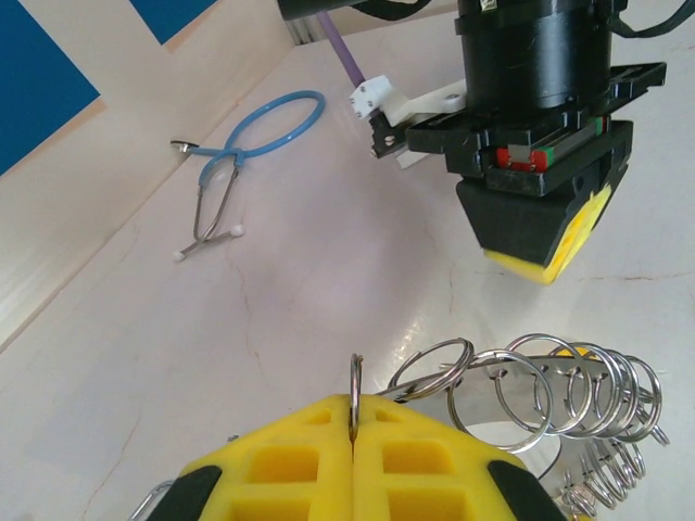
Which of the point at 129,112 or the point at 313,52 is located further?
the point at 313,52

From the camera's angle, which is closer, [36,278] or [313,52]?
[36,278]

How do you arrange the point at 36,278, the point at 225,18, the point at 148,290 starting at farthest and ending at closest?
1. the point at 225,18
2. the point at 36,278
3. the point at 148,290

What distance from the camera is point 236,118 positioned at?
66.7cm

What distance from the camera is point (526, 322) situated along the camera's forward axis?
257 millimetres

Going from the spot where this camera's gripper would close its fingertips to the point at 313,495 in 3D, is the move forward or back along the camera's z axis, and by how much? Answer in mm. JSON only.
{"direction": "back", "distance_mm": 35}

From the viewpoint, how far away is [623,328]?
23.2 cm

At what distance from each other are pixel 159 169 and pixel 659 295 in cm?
64.3

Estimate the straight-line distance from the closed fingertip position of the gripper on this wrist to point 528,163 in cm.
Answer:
11.0

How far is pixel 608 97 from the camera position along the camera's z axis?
0.17 meters

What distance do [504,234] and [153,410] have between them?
0.29m

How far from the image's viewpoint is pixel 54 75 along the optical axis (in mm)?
532

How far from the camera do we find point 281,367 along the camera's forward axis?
0.31 metres

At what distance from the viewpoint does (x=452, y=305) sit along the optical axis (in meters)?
0.29

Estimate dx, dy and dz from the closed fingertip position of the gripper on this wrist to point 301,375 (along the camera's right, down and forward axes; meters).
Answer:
(-0.034, 0.046, 0.206)

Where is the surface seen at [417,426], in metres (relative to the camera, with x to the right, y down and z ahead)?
(0.012, 0.030, 0.076)

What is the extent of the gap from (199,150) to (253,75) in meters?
0.23

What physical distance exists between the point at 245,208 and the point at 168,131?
282mm

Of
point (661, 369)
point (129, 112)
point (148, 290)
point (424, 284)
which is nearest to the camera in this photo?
point (661, 369)

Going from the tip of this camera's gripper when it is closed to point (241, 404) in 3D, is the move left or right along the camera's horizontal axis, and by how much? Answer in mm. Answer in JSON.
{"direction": "left", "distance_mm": 78}

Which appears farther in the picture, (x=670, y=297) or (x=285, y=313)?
(x=285, y=313)

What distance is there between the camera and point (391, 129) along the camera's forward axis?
0.24 metres

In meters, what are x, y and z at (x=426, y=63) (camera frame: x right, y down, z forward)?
(0.097, -0.245, 0.531)

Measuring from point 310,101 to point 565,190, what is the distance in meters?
0.49

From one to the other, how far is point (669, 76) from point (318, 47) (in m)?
0.54

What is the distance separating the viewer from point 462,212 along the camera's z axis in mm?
339

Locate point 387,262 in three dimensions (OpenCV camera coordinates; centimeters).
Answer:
(3.1, 0.2, 33.7)
